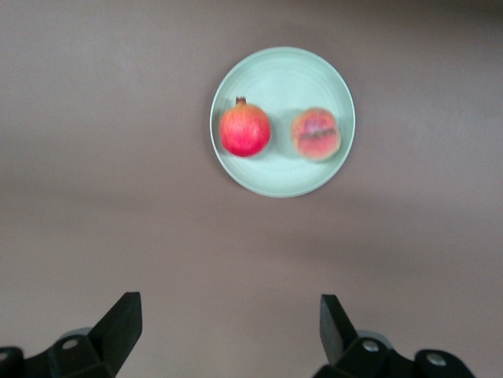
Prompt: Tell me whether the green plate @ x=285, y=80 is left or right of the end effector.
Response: From what I can see, right.

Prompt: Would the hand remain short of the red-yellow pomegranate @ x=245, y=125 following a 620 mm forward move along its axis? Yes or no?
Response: No

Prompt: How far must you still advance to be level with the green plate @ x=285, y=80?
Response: Around 337 mm forward.

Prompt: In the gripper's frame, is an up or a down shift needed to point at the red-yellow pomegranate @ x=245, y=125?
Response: Move up.

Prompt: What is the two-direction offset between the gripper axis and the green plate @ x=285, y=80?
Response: Move 64 mm right and 194 mm up.

